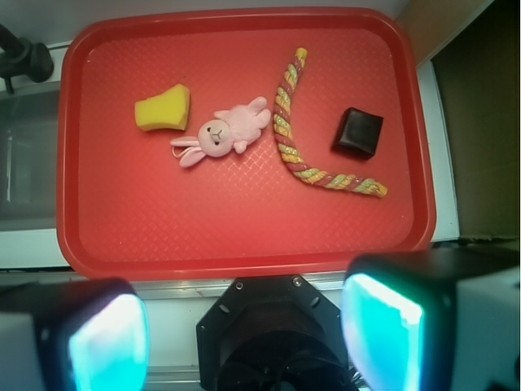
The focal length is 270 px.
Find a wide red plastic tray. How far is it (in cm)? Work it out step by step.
Location: (90, 235)
Edge pixels: (58, 152), (424, 134)
Size in pixels = sqrt((424 - 58)^2 + (152 - 134)^2) = 366 px
Physical size: about 42.5 cm
Distance from the camera = focal length * physical size / size in pixels = 270 * 42.5 / 366 = 31.4 cm
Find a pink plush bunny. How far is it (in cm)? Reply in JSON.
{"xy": [225, 136], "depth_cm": 29.8}
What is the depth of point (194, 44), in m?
0.33
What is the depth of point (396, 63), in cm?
32.4
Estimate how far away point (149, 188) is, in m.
0.31
